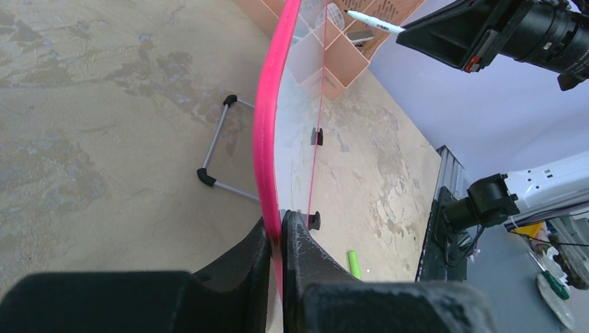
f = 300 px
Input: Along the gripper's forward direction, how far do the fingertips have left to the white marker located at (393,29)?
(1) 0.13 m
(2) 1.19 m
(3) 0.28 m
(4) 0.57 m
Output: 3
Input: Identify whether the white marker located at (393,29) is left or right of the gripper in the image.
(1) right
(2) left
Output: 1
